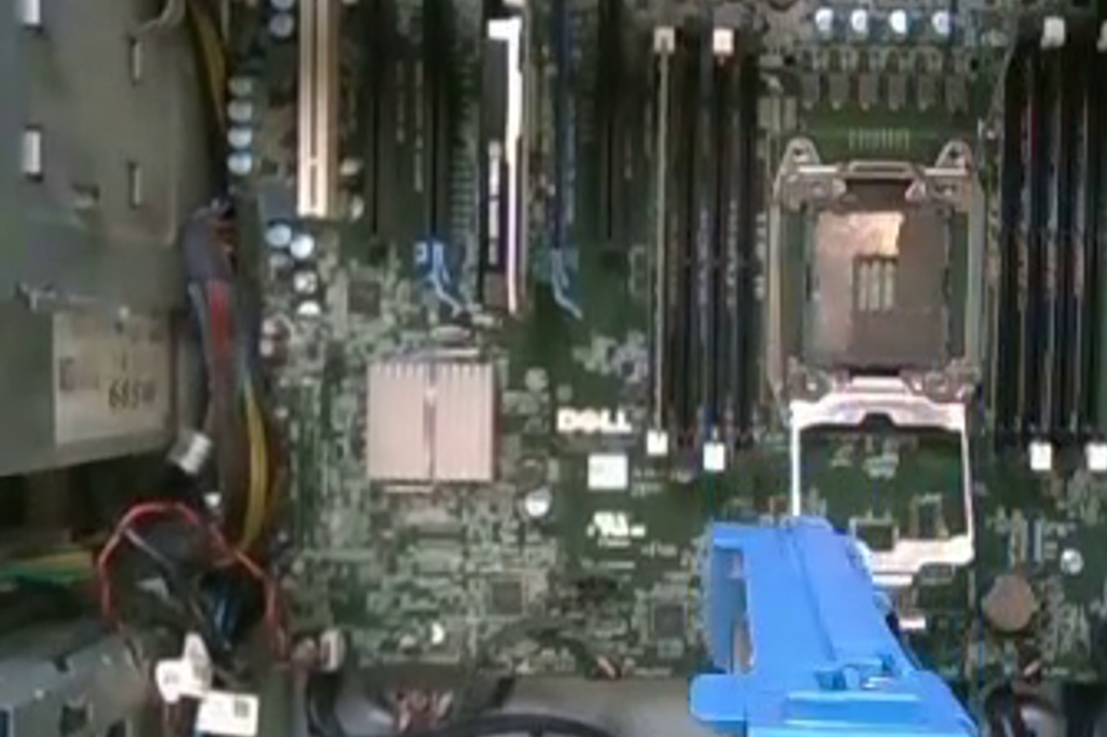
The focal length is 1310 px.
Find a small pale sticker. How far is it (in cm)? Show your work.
Position in the image: (107, 358)
Edges: (112, 315), (112, 437)
Size in pixels = 437 - 315 = 122 px
True size ≈ 3.8 cm
Distance = focal length · true size / size in pixels = 1310 · 3.8 / 122 = 40.8 cm
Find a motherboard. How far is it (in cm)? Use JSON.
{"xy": [682, 199], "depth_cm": 47.3}
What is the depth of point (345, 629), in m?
0.482
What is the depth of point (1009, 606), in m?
0.486
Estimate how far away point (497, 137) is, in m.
0.401
